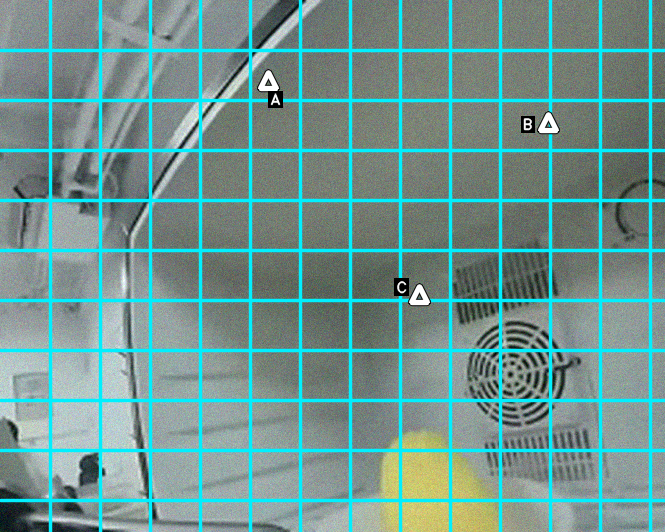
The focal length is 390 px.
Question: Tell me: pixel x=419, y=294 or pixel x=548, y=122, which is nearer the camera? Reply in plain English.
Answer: Between pixel x=419, y=294 and pixel x=548, y=122, the lens is nearest to pixel x=548, y=122.

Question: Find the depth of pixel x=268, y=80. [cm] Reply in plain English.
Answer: Pixel x=268, y=80 appears at a camera distance of 19.0 cm.

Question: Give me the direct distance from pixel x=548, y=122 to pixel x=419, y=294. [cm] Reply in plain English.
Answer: The distance of pixel x=548, y=122 from pixel x=419, y=294 is about 18.4 cm.

